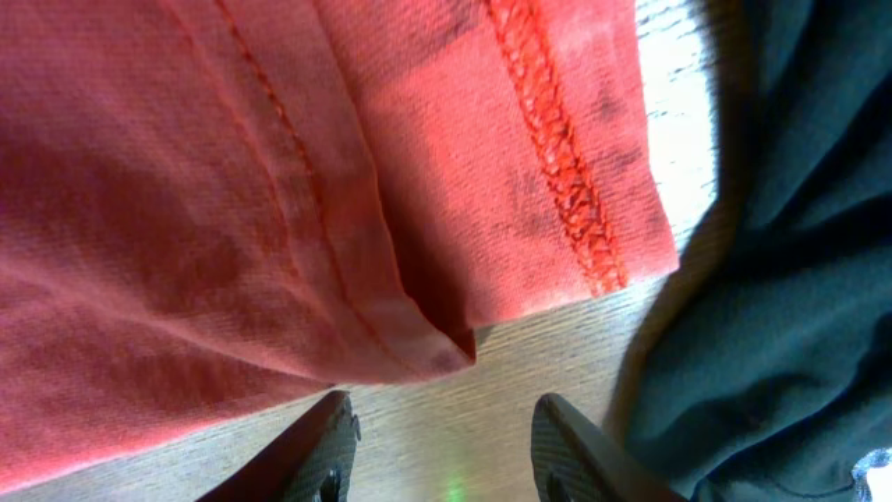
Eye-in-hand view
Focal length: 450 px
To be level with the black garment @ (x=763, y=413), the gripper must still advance 0.8 centimeters.
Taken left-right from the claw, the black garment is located 7.5 centimeters to the right.
